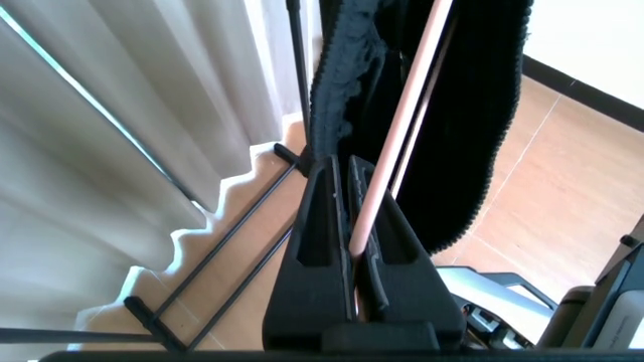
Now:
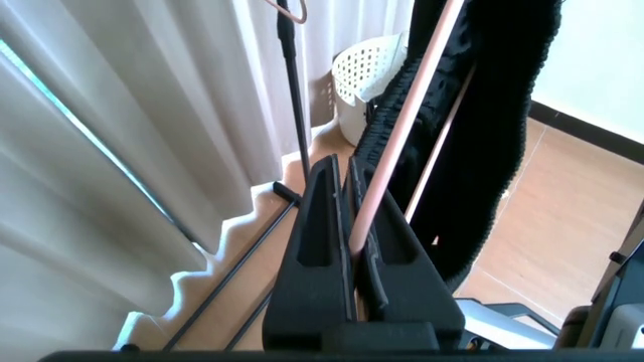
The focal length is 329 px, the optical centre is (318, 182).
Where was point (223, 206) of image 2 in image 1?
[222, 166]
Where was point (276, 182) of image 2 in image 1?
[277, 143]
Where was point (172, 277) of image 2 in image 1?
[172, 234]
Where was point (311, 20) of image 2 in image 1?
out of view
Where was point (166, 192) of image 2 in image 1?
[163, 151]
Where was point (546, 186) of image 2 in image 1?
[553, 157]
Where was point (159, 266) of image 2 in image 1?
[159, 224]
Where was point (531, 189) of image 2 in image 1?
[537, 160]
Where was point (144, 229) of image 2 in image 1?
[142, 187]
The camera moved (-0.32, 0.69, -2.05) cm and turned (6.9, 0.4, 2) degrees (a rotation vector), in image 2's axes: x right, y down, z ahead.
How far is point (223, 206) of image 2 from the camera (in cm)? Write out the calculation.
Same point in image 1: (222, 166)
Lens distortion: small
Without the rotation = (222, 166) rotated by (-6.9, -0.4, -2) degrees = (219, 209)
Shift in x = 219 − 223 = -4 px, too small to triangulate
Depth by eye ≈ 118.7 cm
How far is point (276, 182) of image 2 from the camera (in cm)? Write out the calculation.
Same point in image 1: (277, 143)
Lens distortion: small
Without the rotation = (277, 143) rotated by (-6.9, -0.4, -2) degrees = (274, 184)
Shift in x = 274 − 276 = -2 px, too small to triangulate
Depth by eye ≈ 134.4 cm
